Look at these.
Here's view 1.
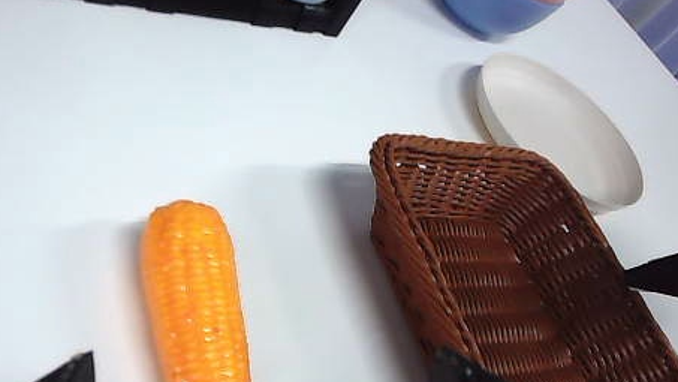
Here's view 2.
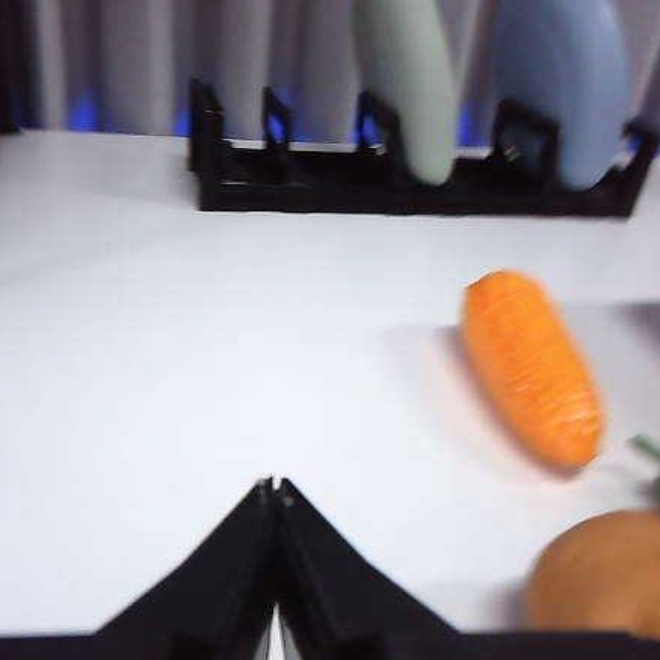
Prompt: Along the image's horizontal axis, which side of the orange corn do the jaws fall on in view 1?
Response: Right.

